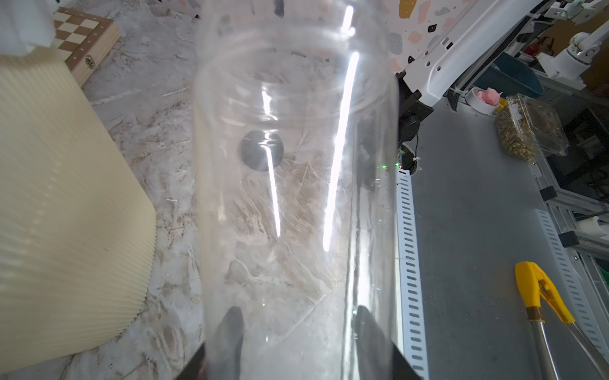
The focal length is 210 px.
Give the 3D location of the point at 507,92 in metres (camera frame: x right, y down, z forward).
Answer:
(0.681, -0.325, 0.705)

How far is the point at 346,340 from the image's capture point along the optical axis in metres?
0.08

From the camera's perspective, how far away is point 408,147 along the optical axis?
521 millimetres

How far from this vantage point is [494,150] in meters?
0.61

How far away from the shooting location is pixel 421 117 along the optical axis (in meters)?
0.38

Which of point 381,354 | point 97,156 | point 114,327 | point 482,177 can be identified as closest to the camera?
point 381,354

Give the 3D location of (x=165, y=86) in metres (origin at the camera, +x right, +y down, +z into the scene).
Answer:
(-0.289, -0.223, 0.457)

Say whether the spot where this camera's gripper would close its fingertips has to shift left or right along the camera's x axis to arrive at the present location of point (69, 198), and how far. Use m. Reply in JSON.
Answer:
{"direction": "left", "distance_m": 0.150}

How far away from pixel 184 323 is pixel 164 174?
227mm

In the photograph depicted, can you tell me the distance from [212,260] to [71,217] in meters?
0.17

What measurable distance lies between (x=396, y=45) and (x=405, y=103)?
32.7 centimetres

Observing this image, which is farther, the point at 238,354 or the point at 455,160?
the point at 455,160

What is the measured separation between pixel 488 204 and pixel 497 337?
0.28 metres

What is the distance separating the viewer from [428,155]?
53.3 centimetres

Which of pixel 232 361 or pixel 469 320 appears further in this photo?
pixel 469 320

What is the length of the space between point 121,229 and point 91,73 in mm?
411

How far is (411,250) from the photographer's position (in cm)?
40.1

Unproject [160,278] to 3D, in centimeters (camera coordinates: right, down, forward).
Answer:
(-19.4, 10.5, 29.6)

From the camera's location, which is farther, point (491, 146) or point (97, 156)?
point (491, 146)

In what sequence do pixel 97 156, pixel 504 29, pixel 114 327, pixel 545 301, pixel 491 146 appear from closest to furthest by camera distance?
pixel 97 156, pixel 114 327, pixel 504 29, pixel 545 301, pixel 491 146

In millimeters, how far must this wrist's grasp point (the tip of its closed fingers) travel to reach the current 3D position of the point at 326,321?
12

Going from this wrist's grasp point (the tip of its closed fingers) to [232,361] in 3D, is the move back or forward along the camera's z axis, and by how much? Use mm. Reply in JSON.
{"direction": "back", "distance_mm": 28}

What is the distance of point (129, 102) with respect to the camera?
41.9 centimetres

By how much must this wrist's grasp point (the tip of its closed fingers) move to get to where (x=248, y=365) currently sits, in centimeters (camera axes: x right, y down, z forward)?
(-1.8, 0.4, -2.2)

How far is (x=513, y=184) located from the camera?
553mm

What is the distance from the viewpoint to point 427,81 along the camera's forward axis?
1.099ft

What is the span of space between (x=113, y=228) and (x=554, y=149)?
962mm
